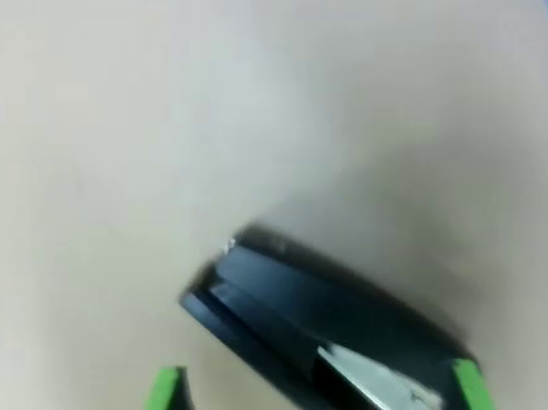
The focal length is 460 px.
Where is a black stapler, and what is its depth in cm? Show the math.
Position in the image: (357, 358)
Endpoints: (284, 392), (367, 281)
Span in the image = √((367 - 284)² + (392 - 281)²) = 139 px
Physical span ≈ 5.6 cm
Depth = focal length · physical span / span in the image = 460 · 5.6 / 139 = 18.5 cm
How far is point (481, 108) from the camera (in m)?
0.16
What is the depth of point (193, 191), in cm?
17.8
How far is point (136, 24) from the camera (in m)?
0.16
